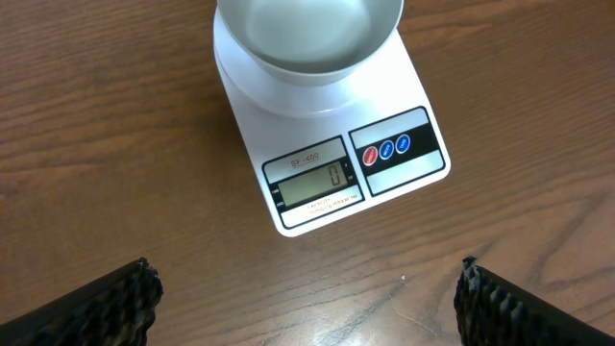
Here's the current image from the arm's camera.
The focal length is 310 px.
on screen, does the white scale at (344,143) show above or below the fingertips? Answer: above
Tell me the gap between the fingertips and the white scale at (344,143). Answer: 164 millimetres
